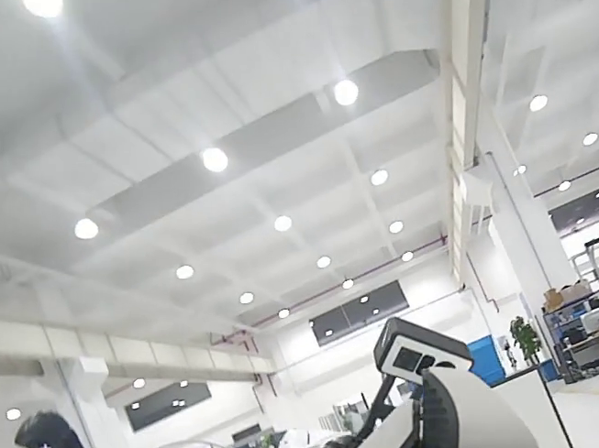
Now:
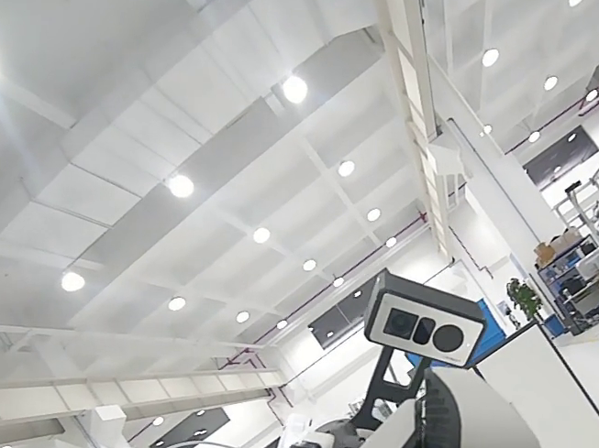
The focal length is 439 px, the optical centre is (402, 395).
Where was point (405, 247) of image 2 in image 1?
[420, 265]
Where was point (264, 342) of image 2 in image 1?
[262, 327]
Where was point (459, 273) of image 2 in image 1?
[466, 300]
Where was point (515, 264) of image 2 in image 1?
[522, 303]
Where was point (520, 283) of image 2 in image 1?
[524, 322]
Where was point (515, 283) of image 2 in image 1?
[519, 321]
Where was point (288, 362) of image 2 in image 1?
[282, 351]
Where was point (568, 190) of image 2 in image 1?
[587, 244]
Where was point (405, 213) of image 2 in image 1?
[427, 231]
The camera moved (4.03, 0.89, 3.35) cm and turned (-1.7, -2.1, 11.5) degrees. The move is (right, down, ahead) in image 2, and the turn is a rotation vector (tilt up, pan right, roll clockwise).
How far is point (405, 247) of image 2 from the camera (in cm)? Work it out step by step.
In image 1: (420, 265)
Lens distortion: small
Without the rotation = (420, 265) rotated by (1.7, 2.1, -11.5) degrees = (408, 248)
Shift in x = 408 - 405 = 3 px, too small to triangulate
Depth by eye ≈ 622.4 cm
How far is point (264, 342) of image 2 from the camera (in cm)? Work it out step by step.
In image 1: (262, 327)
Lens distortion: small
Without the rotation = (262, 327) rotated by (1.7, 2.1, -11.5) degrees = (267, 342)
Shift in x = 267 - 264 = 3 px, too small to triangulate
Depth by eye ≈ 632.7 cm
